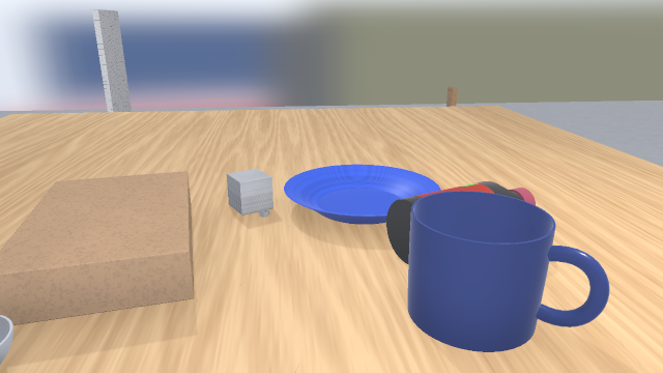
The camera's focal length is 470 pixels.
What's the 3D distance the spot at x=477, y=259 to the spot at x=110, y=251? 24.5 cm
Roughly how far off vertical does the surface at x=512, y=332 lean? 2°
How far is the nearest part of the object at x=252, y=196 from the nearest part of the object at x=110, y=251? 4.0 cm
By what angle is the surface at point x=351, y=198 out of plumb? 90°
